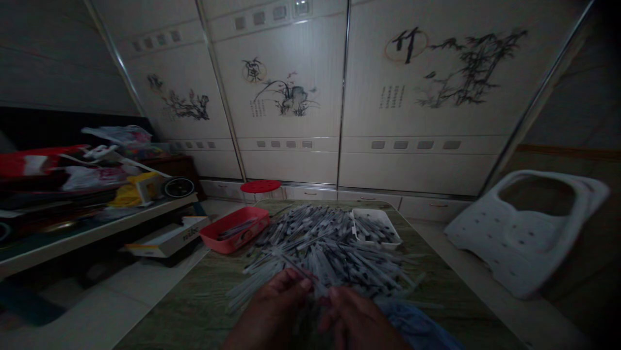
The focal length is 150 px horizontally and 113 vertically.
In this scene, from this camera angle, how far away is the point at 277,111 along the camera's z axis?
123.7 cm

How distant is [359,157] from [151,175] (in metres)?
1.511

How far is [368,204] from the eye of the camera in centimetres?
76.7

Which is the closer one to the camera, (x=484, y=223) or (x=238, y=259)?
(x=238, y=259)

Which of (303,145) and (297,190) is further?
(297,190)

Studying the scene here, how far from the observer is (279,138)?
134.5 cm

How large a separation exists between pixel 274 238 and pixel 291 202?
0.289 meters

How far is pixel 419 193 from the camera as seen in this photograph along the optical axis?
1.231 meters

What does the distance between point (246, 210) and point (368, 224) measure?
465 millimetres

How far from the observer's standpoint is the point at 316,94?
1.102m

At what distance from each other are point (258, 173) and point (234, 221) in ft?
3.660

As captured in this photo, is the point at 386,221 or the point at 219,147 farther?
the point at 219,147

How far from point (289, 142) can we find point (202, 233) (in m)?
1.076

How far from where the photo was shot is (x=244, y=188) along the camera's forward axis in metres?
1.230

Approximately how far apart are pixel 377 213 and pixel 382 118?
0.863m

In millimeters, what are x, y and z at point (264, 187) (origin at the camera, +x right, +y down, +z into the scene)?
(-389, 87, 1255)

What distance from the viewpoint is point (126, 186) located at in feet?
3.445

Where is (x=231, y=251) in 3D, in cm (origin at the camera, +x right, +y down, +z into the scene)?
(-23.9, 28.5, 46.3)

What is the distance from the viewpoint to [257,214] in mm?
645

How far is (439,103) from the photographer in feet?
2.967

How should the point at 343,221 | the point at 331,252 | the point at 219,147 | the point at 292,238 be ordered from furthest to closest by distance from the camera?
the point at 219,147
the point at 343,221
the point at 292,238
the point at 331,252

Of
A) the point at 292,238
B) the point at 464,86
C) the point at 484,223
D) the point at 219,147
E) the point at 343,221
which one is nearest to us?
the point at 292,238

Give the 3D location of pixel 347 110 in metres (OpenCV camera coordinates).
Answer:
(0.245, -0.632, 1.073)
